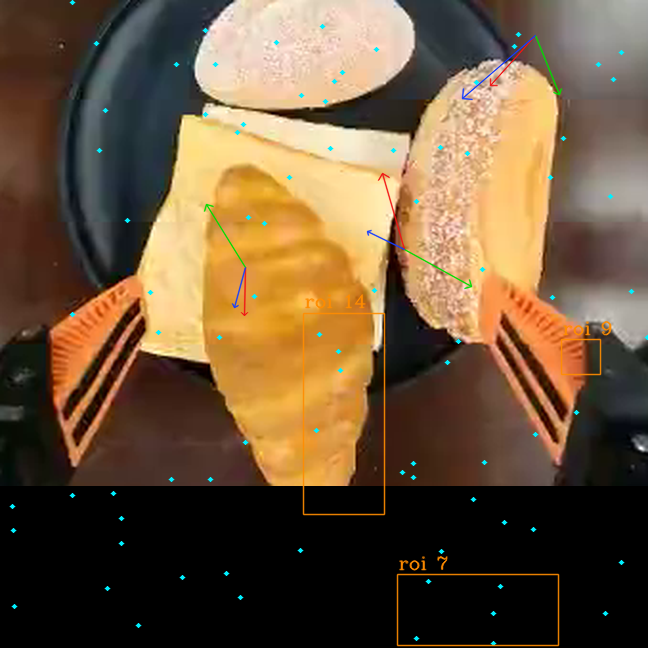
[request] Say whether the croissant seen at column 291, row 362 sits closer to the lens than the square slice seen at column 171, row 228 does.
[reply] yes
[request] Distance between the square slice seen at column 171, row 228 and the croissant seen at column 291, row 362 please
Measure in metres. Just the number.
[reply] 0.083
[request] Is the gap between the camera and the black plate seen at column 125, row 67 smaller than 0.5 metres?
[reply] yes
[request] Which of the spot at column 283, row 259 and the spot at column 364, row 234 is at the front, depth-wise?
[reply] spot at column 283, row 259
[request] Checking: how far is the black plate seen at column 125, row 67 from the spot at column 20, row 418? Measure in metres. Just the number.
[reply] 0.184
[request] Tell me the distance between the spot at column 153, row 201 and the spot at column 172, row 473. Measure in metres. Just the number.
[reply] 0.139
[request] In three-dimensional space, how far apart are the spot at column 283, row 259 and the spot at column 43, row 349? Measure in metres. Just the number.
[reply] 0.082
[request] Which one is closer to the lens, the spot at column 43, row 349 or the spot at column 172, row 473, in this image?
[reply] spot at column 43, row 349
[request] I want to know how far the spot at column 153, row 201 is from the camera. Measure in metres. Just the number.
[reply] 0.239
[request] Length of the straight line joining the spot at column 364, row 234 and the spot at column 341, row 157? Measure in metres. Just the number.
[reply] 0.041
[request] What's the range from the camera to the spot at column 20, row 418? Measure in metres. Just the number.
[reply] 0.106
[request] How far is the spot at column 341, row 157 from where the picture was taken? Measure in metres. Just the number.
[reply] 0.227
